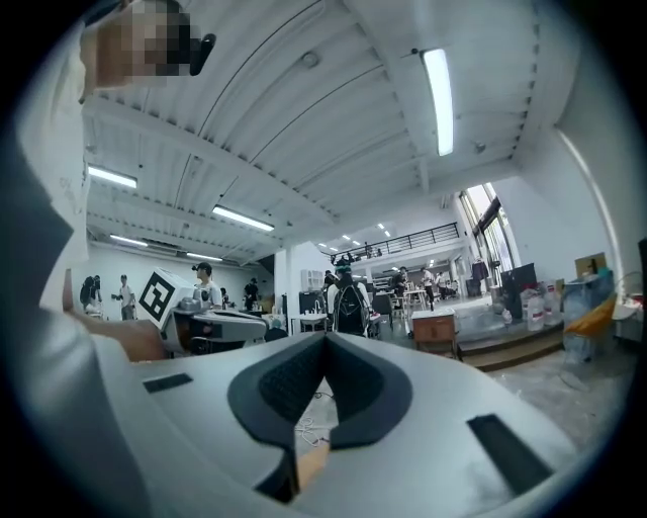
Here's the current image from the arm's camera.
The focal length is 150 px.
Query: What's the length of the vector from pixel (299,122) to pixel (207,212) (metres)? Return JSON.
Result: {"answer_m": 2.81}
Query: From where this photo was taken, how far away is pixel (421,169) (metres)? Return JSON.
Result: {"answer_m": 2.01}
Query: Depth estimate for pixel (189,201), please. Give it in metres. Return JSON.
Result: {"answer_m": 2.40}
Query: Any idea how far pixel (274,330) is from pixel (189,201) (metres)? Return JSON.
Result: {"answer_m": 3.06}
Query: Between pixel (421,169) and pixel (186,251), how far is it (metres)? Return JSON.
Result: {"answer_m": 6.66}
